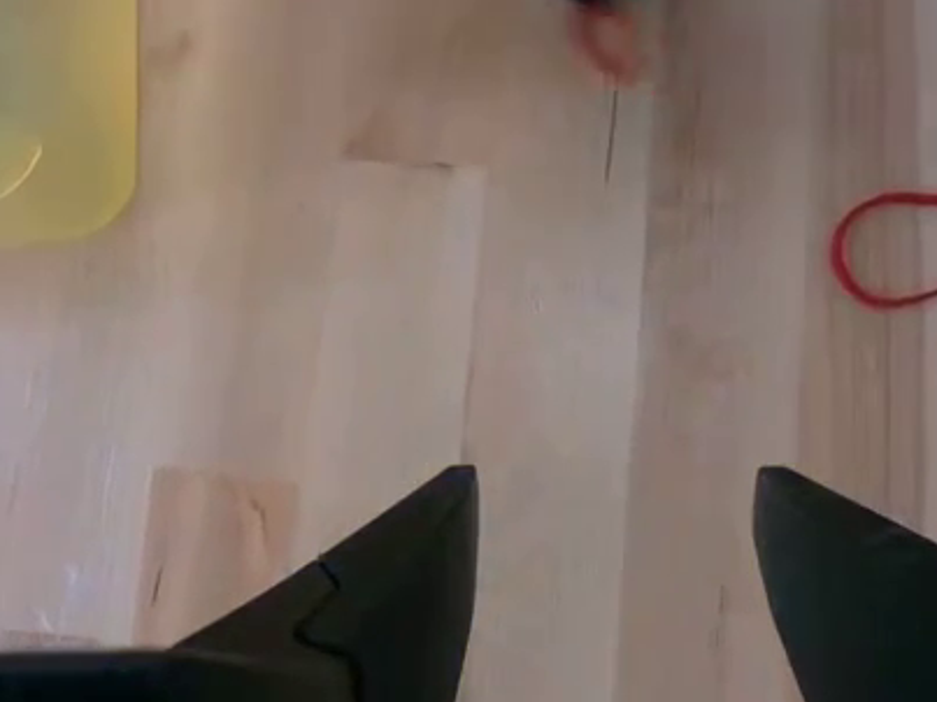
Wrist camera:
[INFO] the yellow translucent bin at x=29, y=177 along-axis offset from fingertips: 8.9 centimeters
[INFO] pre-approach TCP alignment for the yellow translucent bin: 13.7 centimeters to the left / 3.7 centimeters up
